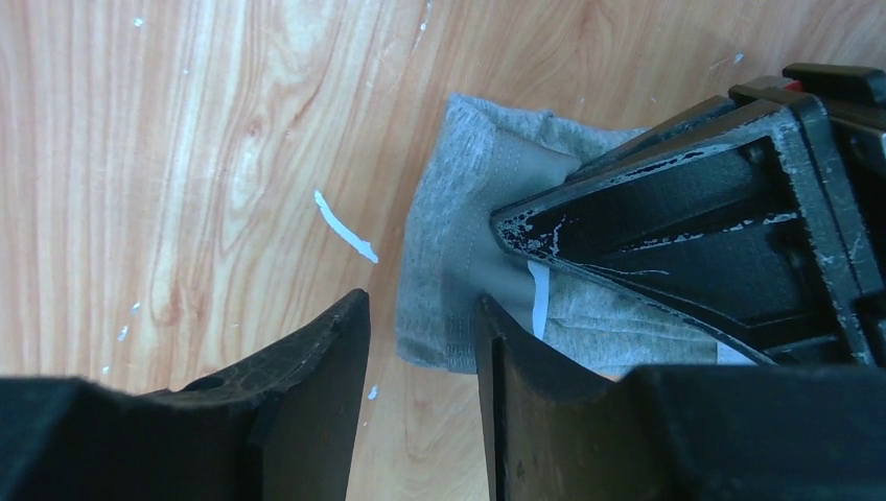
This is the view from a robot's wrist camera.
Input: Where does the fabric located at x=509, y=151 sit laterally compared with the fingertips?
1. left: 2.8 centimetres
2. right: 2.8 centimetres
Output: 2.
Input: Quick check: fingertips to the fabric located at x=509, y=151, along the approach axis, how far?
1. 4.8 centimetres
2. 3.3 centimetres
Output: 2.
